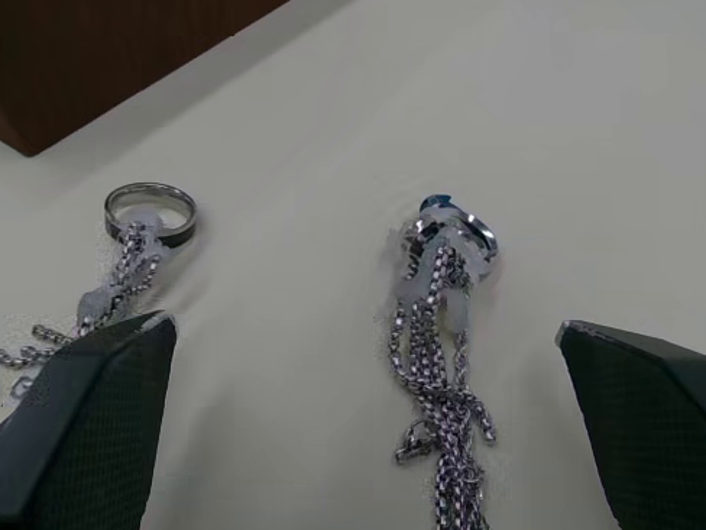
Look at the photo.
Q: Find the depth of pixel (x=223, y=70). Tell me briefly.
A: In camera coordinates, pixel (x=223, y=70) has a depth of 7.6 in.
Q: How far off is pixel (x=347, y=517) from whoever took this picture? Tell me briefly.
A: Pixel (x=347, y=517) lies at roughly 3.9 in from the camera.
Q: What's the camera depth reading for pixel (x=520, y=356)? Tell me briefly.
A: Seen from the camera, pixel (x=520, y=356) lies at a depth of 4.8 in.
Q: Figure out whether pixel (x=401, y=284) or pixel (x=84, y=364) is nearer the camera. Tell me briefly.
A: For pixel (x=84, y=364) versus pixel (x=401, y=284), closer to the camera is pixel (x=84, y=364).
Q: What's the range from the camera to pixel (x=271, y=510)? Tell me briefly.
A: Pixel (x=271, y=510) is at a depth of 3.9 in.
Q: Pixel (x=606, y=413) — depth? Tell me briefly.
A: The camera is separated from pixel (x=606, y=413) by 3.5 in.
